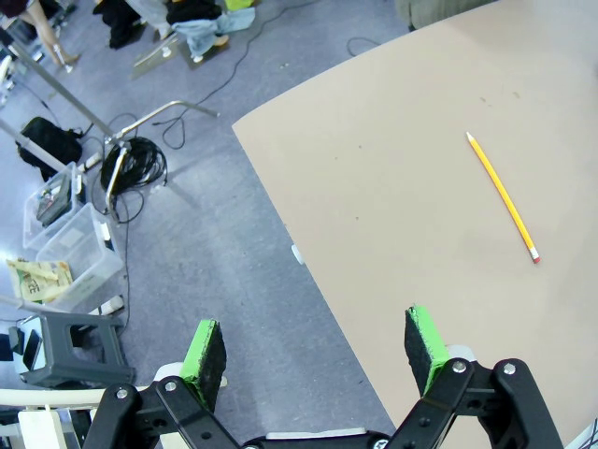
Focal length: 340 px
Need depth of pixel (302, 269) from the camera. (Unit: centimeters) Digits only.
128.8
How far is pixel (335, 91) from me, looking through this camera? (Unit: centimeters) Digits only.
44.9
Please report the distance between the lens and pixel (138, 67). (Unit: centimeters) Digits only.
205.9
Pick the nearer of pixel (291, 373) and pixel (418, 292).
pixel (418, 292)
